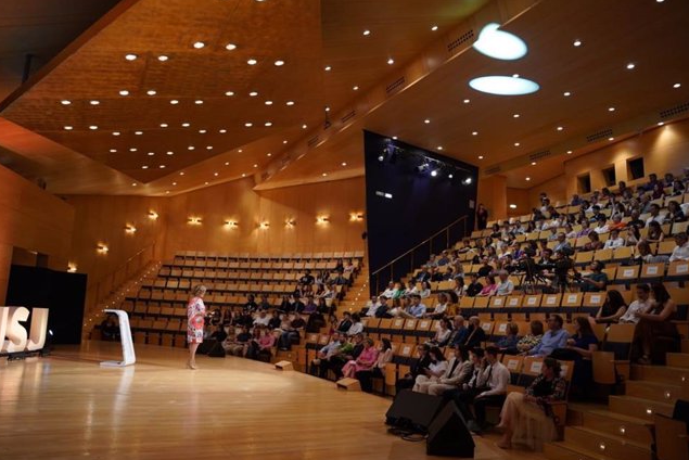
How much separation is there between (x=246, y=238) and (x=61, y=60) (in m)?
13.6

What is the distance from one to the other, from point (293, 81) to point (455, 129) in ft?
24.4

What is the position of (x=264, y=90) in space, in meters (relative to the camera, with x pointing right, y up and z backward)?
(-1.08, 1.88, -7.39)

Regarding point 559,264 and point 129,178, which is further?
point 129,178

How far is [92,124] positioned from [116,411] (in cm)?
530

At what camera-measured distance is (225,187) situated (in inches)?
772

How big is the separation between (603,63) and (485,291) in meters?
4.86

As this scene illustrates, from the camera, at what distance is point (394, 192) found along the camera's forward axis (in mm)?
14725

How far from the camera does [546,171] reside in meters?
18.5

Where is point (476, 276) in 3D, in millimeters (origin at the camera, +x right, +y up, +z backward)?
(2596, -904, -10747)

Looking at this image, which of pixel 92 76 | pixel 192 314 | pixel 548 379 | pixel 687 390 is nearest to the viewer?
pixel 687 390

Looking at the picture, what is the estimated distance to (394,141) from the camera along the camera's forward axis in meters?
14.5

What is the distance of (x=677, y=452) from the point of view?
3.19 metres

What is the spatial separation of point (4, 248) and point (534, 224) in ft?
36.6

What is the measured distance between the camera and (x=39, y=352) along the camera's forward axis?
992cm

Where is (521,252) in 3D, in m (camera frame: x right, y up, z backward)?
(3.46, -0.43, -10.72)

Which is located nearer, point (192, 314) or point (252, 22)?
point (252, 22)

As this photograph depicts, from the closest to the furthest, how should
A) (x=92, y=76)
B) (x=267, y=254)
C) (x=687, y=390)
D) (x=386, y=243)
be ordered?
(x=687, y=390), (x=92, y=76), (x=386, y=243), (x=267, y=254)

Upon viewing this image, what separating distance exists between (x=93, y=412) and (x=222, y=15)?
375 cm

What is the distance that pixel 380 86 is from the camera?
11.9m

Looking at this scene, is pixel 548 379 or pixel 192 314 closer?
pixel 548 379

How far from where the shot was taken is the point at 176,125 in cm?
869

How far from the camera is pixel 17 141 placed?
1111cm
